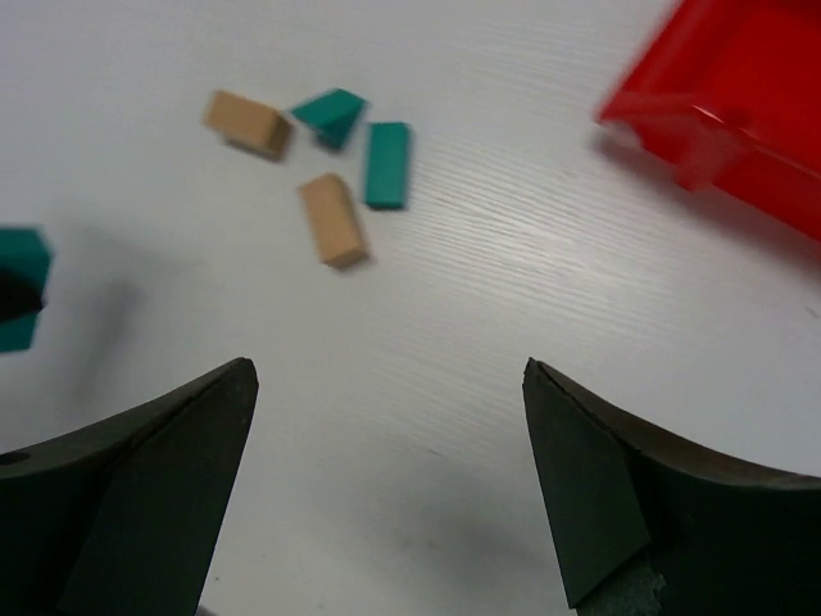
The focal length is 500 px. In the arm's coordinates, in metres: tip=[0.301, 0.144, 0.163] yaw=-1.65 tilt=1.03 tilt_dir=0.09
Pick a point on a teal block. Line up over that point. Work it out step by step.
Teal block: pixel (389, 148)
Going straight down, the gripper lands at: (469, 375)
Gap right in the image ~ -0.045 m
Gap up in the image ~ 0.135 m
Image right, in the arm's axes = (cos(yaw), sin(yaw)) = (cos(-1.65), sin(-1.65)) = (-0.079, -0.997)
Image up, in the arm's axes = (-sin(yaw), cos(yaw)) = (0.997, -0.079)
Move = gap right * image right + gap up * image up = -0.045 * (-0.079, -0.997) + 0.135 * (0.997, -0.079) = (0.138, 0.034) m
Target = tip + move = (0.301, 0.144) + (0.138, 0.034) = (0.439, 0.178) m
Distance to move = sqrt(0.138**2 + 0.034**2) = 0.142 m
Lined up to begin with (within 0.02 m)? 0.142 >= 0.02, so no
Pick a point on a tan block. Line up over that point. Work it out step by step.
Tan block: pixel (326, 195)
Going straight down, the gripper lands at: (469, 375)
Gap right in the image ~ -0.080 m
Gap up in the image ~ 0.104 m
Image right, in the arm's axes = (cos(yaw), sin(yaw)) = (cos(-1.65), sin(-1.65)) = (-0.079, -0.997)
Image up, in the arm's axes = (-sin(yaw), cos(yaw)) = (0.997, -0.079)
Move = gap right * image right + gap up * image up = -0.080 * (-0.079, -0.997) + 0.104 * (0.997, -0.079) = (0.110, 0.072) m
Target = tip + move = (0.301, 0.144) + (0.110, 0.072) = (0.411, 0.216) m
Distance to move = sqrt(0.110**2 + 0.072**2) = 0.131 m
Lined up to begin with (within 0.02 m)? 0.131 >= 0.02, so no
